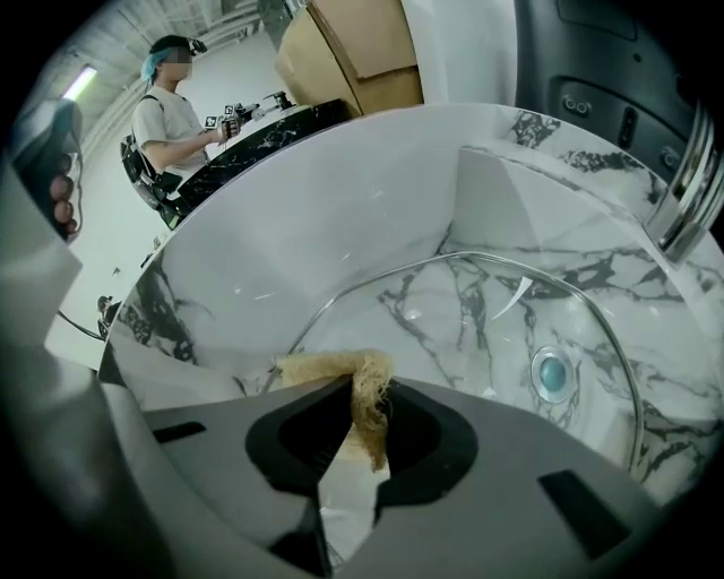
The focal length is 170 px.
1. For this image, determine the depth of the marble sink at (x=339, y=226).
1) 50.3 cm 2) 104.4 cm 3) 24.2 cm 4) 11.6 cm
4)
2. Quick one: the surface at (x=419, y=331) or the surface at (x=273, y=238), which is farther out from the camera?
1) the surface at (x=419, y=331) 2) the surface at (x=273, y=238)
1)
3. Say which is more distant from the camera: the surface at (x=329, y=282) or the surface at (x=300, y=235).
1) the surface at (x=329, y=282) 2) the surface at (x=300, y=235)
1)
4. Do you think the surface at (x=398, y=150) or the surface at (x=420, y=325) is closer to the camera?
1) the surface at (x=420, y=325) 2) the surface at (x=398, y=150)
2)
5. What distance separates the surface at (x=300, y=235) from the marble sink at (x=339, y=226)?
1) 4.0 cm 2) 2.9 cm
2)
